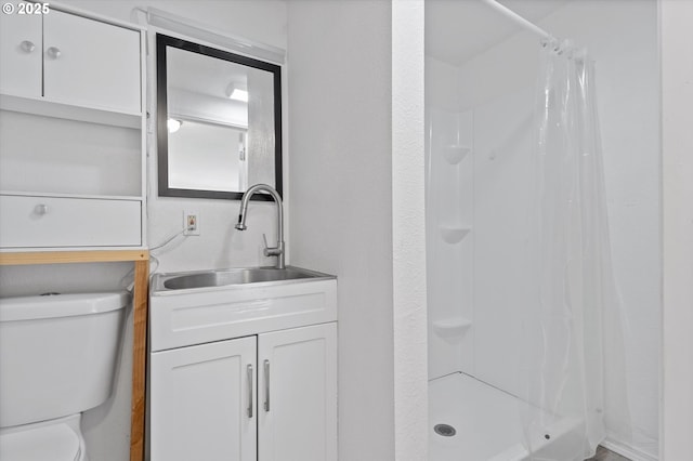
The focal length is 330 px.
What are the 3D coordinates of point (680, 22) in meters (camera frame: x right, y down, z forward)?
(0.49, -0.31, 0.48)

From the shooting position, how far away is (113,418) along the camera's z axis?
1.29 m

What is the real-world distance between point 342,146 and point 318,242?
0.43m

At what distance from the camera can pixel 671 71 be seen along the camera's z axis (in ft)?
1.61

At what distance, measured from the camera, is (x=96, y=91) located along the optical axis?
1.14m

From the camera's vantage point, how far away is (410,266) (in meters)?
1.04

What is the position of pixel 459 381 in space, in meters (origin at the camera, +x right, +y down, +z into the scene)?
(0.76, 1.01, 2.20)

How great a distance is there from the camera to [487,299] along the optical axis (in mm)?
2160

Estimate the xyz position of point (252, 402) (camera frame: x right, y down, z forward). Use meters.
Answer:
(-0.31, 0.57, 1.09)

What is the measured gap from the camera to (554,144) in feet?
4.94

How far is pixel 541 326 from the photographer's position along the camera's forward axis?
4.77 feet

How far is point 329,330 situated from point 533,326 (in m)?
0.96

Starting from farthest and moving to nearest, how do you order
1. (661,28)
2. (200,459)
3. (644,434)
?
(644,434)
(200,459)
(661,28)

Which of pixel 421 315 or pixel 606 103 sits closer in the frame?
pixel 421 315

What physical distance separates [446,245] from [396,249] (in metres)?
1.37

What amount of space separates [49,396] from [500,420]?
1.98m

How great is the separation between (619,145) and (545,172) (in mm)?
477

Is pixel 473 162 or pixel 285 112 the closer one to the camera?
pixel 285 112

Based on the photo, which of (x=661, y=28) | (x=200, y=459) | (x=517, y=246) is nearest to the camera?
(x=661, y=28)

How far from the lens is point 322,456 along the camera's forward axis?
3.98ft

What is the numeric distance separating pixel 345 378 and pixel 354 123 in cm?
93

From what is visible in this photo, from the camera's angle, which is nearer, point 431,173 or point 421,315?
point 421,315

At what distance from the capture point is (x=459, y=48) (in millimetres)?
2174
